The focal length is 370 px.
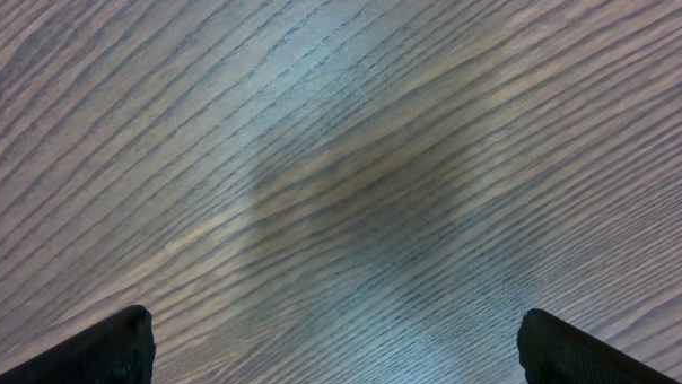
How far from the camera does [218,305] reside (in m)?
0.199

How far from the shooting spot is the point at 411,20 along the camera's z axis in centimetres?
16.5

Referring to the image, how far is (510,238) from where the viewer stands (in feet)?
0.606

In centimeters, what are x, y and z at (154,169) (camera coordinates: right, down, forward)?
(-9.4, -1.1, 18.5)

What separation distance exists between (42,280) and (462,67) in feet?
0.807

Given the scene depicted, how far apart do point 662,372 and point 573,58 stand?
17.8 cm

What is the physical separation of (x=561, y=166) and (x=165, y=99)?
0.195 m

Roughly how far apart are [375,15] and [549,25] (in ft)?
0.258

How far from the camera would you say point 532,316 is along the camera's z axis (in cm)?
9.0

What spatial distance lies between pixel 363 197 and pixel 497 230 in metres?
0.070

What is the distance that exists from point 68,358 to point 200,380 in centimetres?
16.4

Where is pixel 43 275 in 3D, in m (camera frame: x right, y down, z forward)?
(-0.162, 0.045, 0.199)

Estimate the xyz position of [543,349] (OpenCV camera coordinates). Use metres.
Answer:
(0.047, 0.037, 0.084)

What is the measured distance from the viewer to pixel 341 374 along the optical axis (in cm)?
20.4

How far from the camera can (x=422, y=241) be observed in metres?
0.186

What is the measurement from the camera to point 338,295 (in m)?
0.195

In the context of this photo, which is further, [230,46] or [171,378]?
[171,378]

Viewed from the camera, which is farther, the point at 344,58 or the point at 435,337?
the point at 435,337

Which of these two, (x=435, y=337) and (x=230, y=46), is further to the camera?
(x=435, y=337)

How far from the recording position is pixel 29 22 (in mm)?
173

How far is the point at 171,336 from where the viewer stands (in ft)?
0.669
